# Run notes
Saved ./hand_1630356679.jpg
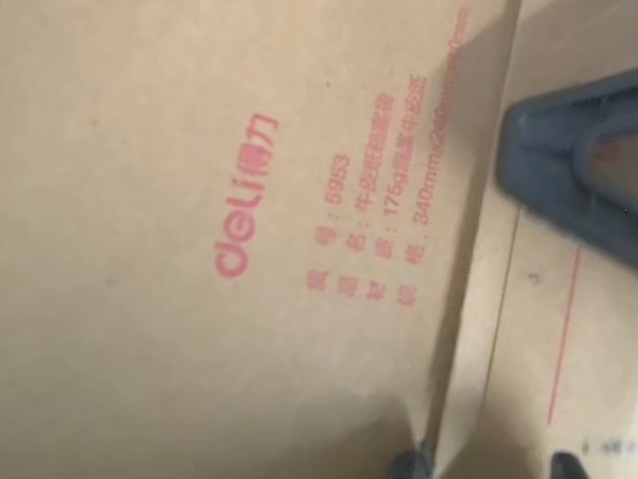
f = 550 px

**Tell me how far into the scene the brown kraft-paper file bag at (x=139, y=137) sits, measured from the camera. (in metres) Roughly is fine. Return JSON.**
{"value_m": 0.09}

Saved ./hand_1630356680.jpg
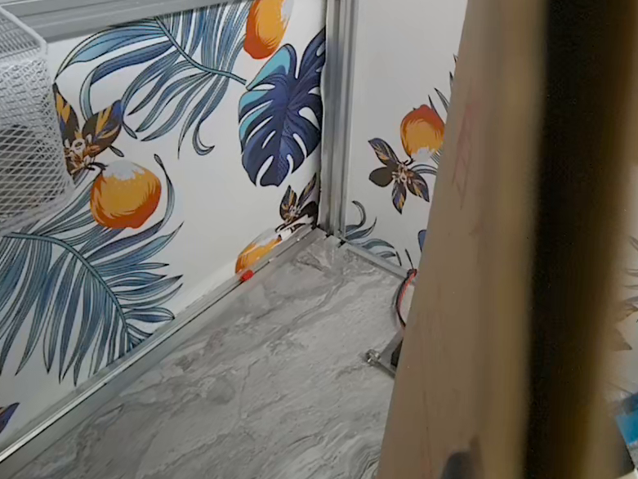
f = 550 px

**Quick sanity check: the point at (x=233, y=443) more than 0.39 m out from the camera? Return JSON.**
{"value": true}

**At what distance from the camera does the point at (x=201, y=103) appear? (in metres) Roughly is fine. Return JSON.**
{"value_m": 0.69}

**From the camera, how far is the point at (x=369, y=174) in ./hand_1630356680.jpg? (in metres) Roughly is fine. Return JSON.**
{"value_m": 0.90}

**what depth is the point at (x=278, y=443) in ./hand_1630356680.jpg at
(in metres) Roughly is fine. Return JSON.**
{"value_m": 0.65}

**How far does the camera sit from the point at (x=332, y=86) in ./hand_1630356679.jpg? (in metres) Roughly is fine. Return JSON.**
{"value_m": 0.10}

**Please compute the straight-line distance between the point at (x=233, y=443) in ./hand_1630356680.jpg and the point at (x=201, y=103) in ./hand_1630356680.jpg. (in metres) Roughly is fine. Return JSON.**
{"value_m": 0.35}

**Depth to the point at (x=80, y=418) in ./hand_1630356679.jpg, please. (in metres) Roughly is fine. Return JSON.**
{"value_m": 0.09}

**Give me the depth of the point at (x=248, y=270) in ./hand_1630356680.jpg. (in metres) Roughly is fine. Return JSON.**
{"value_m": 0.88}

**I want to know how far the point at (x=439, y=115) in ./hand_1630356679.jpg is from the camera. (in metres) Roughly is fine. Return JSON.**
{"value_m": 0.10}

